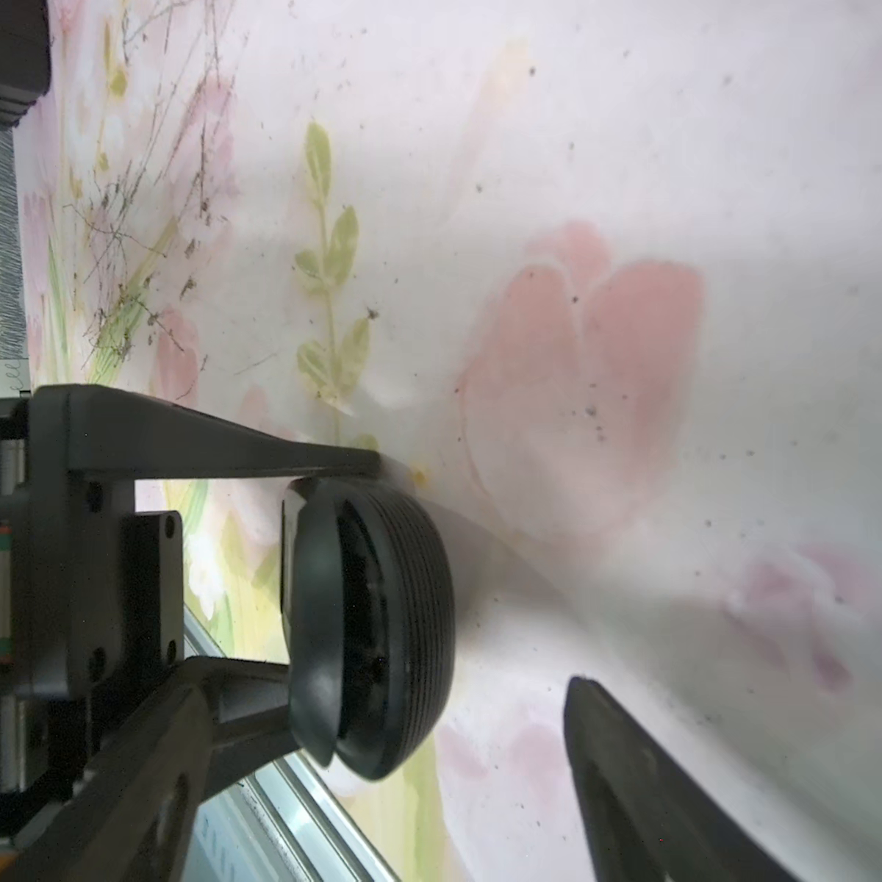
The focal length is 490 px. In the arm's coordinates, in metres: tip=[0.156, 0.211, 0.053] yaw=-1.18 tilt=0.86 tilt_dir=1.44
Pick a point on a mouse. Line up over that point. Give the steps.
Mouse: at (393, 611)
Where the gripper would land: (441, 677)
Error right in the image ~ -0.004 m
Error up in the image ~ 0.016 m
Image right, in the arm's axes = (cos(yaw), sin(yaw)) = (cos(-1.18), sin(-1.18)) = (0.381, -0.925)
Image up, in the arm's axes = (-sin(yaw), cos(yaw)) = (0.925, 0.381)
Move = error right * image right + error up * image up = -0.004 * (0.381, -0.925) + 0.016 * (0.925, 0.381) = (0.013, 0.010) m
Target = tip + move = (0.156, 0.211) + (0.013, 0.010) = (0.169, 0.221) m
Length of the move = sqrt(0.013**2 + 0.010**2) = 0.016 m
Lined up before the move (within 0.02 m)? 0.016 < 0.02, so yes
